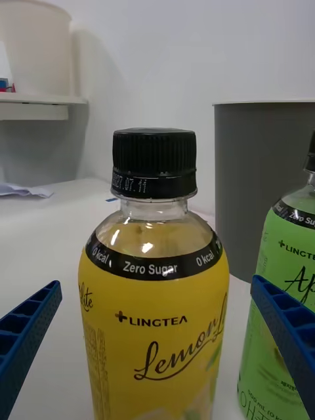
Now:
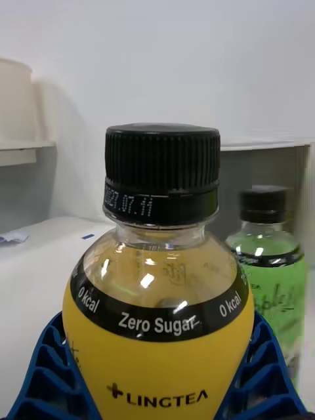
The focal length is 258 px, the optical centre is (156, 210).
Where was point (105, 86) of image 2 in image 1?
[147, 38]
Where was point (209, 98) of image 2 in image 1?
[265, 51]
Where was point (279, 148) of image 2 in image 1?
out of view
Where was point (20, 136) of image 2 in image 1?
[54, 89]
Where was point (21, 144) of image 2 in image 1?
[54, 98]
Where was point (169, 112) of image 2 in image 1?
[215, 69]
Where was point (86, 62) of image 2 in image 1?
[128, 8]
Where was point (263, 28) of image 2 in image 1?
out of view
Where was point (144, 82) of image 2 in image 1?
[191, 32]
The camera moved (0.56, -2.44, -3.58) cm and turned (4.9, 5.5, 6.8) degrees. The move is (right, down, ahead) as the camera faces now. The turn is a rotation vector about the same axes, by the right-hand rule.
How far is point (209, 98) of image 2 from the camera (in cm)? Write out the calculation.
Match in image 1: (265, 51)
Lens distortion: small
With the camera's turn undone = (265, 51) rotated by (-4.9, -5.5, -6.8) degrees = (216, 75)
Disparity in y = 75 - 98 = -23 px
Pixels from centre = 75 - 210 = -135 px
Depth = (focal length × move down - pixels from centre × move ahead) / disparity = (258 × (-2.44) - (-135) × (-3.58)) / (-23) = (-629.52 - 483.3) / (-23) = -1112.82 / (-23) = 48.4 cm
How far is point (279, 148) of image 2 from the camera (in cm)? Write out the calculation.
Match in image 1: out of view, so can't triangulate
Estimated depth ≈ 29.4 cm
